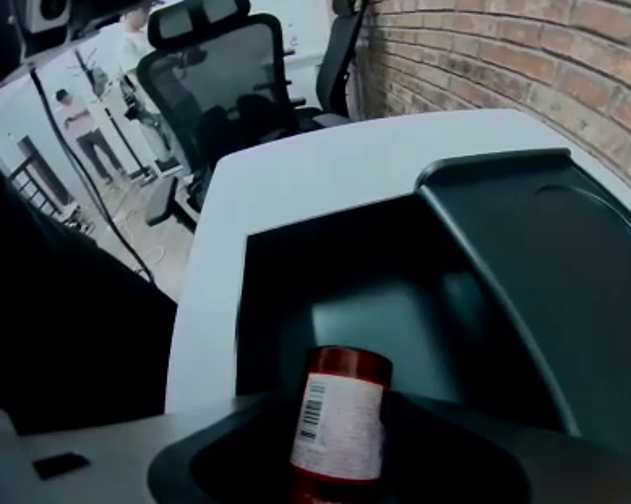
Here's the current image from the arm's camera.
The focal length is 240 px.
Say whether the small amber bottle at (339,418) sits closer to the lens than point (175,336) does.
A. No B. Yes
B
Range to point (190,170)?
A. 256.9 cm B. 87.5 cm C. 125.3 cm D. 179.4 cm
B
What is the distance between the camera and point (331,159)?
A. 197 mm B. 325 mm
B
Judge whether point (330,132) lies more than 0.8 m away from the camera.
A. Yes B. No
B
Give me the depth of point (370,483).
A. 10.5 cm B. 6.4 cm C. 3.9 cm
B
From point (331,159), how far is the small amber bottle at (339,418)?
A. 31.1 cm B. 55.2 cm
A
